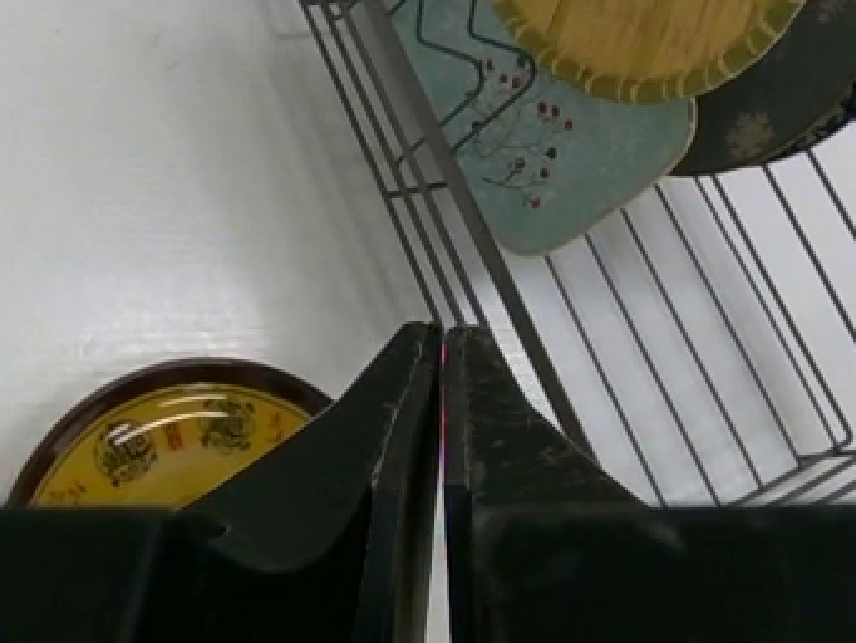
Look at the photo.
Q: Cropping away the half of the image with the part of the yellow plate seen at (179, 425), which half would be kept, left or right?
A: right
Q: Suppose you trimmed away the left half of the picture. Would most of the rack seen at (769, 332) remain?
A: yes
